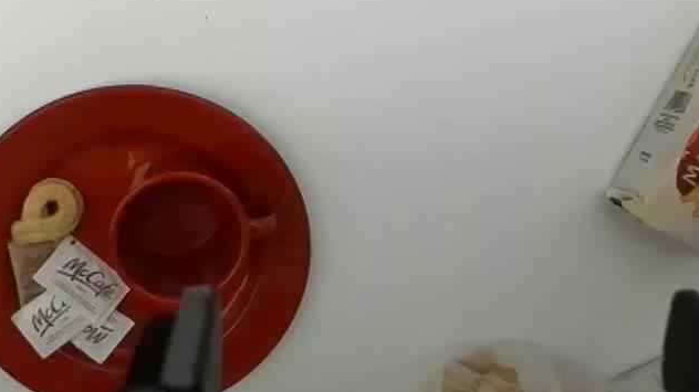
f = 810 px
Q1. From where the camera stands, is the red cup at pixel <181, 233> or the point at pixel <483, 387> closer? Use a full sentence.
A1. Between the red cup at pixel <181, 233> and the point at pixel <483, 387>, the one that comes first in depth is the red cup.

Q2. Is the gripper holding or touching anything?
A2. No, the gripper doesn't appear to be holding anything.

Q3. Guess how far the surface at <107, 299> is from the lens. Use a full sentence.
A3. Measured from the camera, the surface at <107, 299> is 0.585 meters away.

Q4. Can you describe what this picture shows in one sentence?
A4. A red cup sits on a red plate with a cookie and some McCafé packets on a white surface, with food packaging partly visible at the right and bottom edges.

Q5. Estimate the real-world distance between the long white counter at pixel <396, 87> and the point at pixel <483, 387>. Use a full sentence.
A5. Between the long white counter at pixel <396, 87> and the point at pixel <483, 387>, the distance is 0.257 meters.

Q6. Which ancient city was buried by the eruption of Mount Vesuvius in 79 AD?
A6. Pompeii

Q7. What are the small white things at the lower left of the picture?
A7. McCafé packets

Q8. Is the long white counter at pixel <396, 87> more than 0.3 meters from where the picture was taken? True or false?
A8. true

